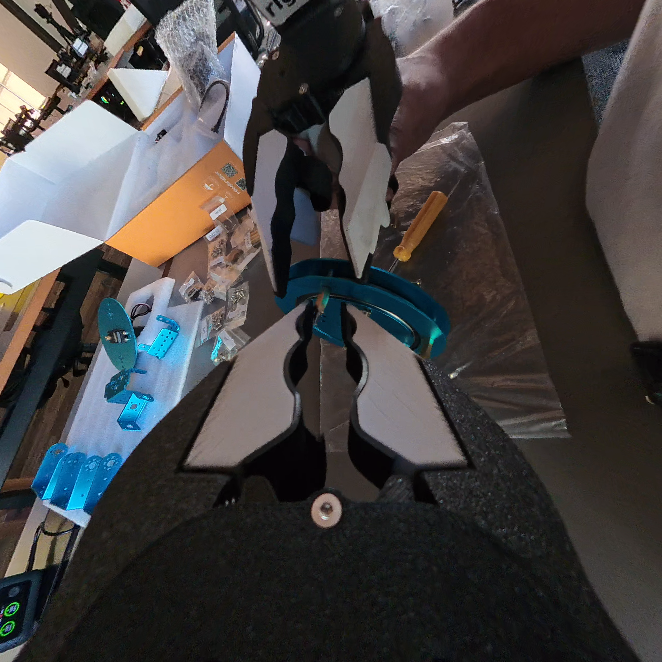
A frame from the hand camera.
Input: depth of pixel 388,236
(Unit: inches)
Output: I'd say 11.1 in.
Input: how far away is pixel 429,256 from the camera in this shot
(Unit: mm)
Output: Roughly 252 mm from the viewpoint.
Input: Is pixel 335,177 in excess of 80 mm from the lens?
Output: Yes
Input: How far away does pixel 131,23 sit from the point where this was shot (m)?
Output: About 1.900 m from the camera.
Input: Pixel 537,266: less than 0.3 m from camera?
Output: Yes
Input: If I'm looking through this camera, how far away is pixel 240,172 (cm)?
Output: Looks like 38.4 cm.
